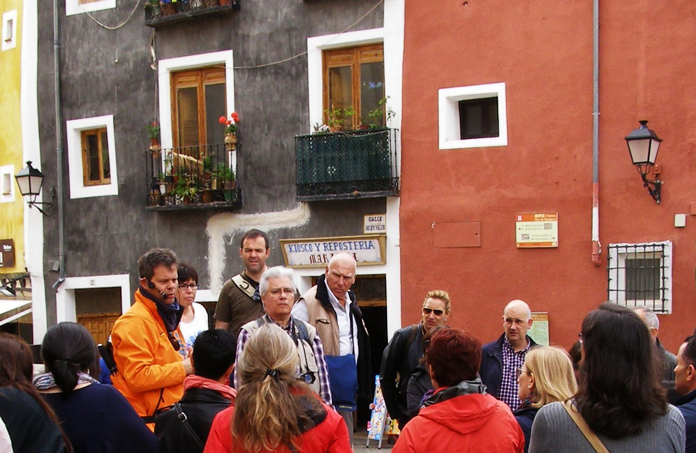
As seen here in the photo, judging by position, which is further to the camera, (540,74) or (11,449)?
(540,74)

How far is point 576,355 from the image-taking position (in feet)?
18.4

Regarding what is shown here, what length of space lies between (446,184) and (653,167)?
2.75m

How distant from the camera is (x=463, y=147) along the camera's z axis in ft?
40.5

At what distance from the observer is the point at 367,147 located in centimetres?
1271

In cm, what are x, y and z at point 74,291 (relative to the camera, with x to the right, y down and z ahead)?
(-487, 115, 1609)

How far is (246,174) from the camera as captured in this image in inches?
551

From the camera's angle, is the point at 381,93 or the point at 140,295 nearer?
the point at 140,295

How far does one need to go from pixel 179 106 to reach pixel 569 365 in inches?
446

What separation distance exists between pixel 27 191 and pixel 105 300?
229 centimetres

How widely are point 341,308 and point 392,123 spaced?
259 inches

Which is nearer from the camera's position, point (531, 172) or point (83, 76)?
point (531, 172)

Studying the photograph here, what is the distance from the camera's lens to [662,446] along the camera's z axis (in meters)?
3.11

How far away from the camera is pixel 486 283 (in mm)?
12133

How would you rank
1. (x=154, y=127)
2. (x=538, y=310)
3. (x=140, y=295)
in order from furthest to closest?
1. (x=154, y=127)
2. (x=538, y=310)
3. (x=140, y=295)

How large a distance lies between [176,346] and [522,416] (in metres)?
2.17

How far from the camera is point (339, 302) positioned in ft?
21.5

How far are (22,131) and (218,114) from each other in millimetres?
4205

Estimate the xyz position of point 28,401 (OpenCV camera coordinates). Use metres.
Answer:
(-1.38, 0.76, 3.92)

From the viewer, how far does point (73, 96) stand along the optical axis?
15805 millimetres

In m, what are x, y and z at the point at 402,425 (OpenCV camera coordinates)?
(0.45, 1.63, 7.40)

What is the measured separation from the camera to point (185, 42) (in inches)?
573

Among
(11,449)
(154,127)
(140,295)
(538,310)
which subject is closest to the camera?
(11,449)
